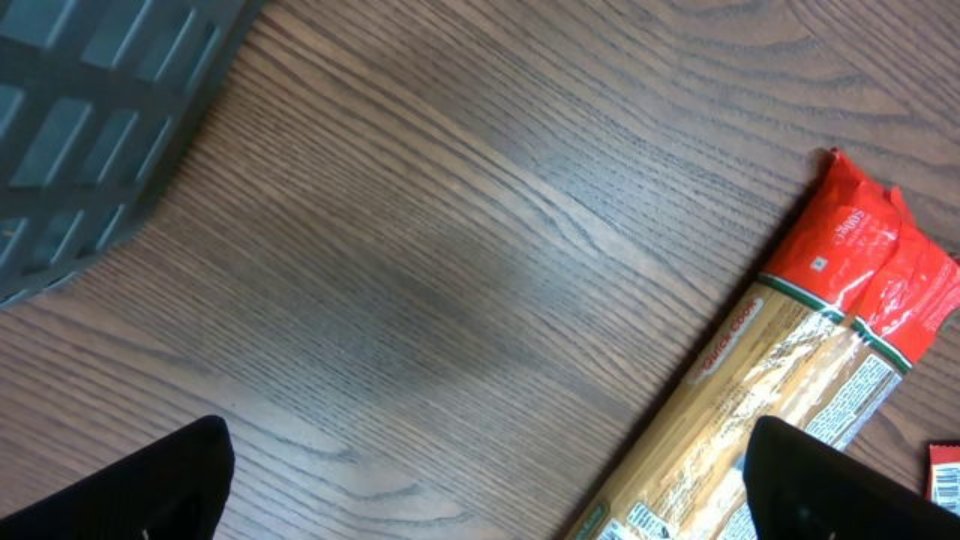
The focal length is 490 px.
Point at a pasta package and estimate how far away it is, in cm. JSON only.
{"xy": [828, 330], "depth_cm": 21.8}
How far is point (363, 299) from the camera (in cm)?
23.2
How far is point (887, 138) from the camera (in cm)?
23.4
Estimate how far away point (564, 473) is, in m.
0.251
